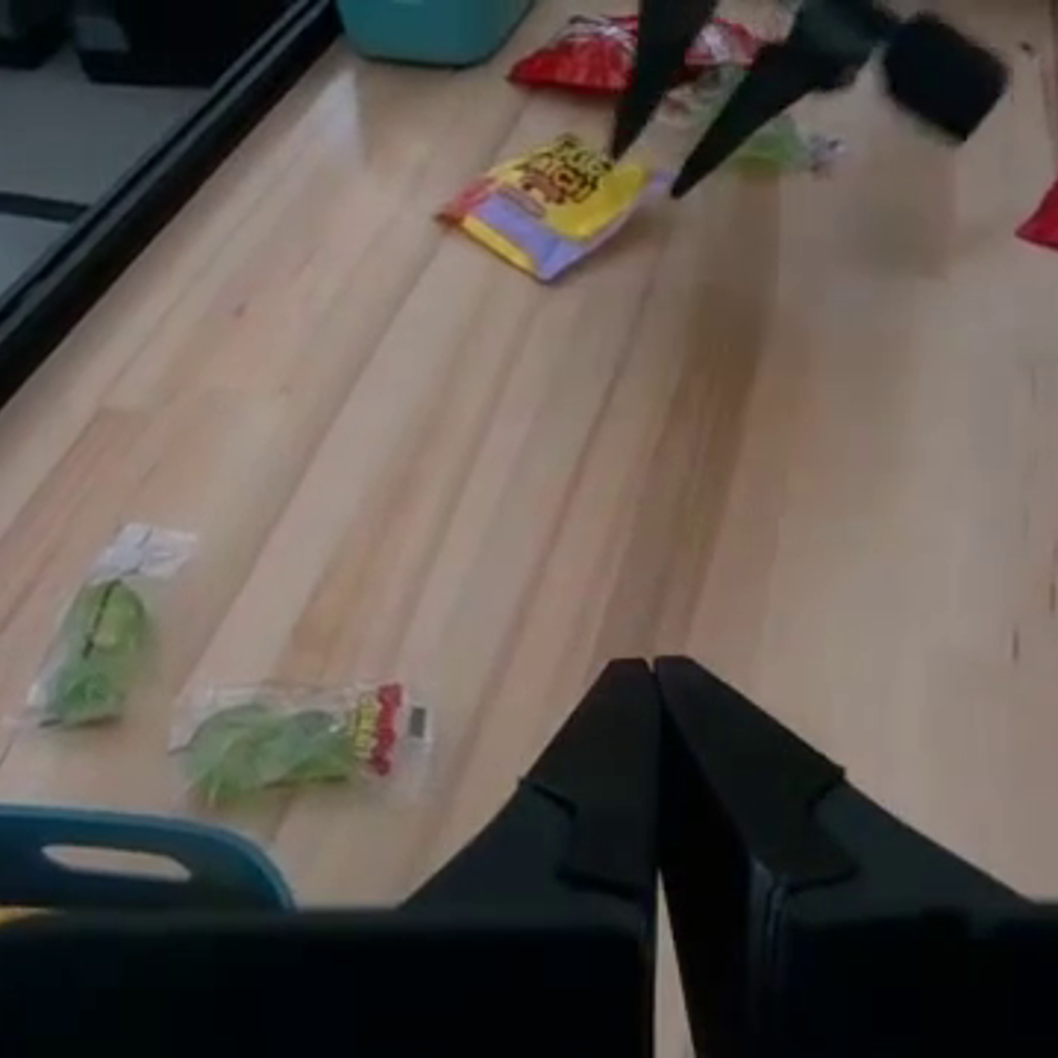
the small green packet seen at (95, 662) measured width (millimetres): 26
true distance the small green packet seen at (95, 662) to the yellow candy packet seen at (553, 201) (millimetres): 260
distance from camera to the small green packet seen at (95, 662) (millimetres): 279
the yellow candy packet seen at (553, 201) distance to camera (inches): 16
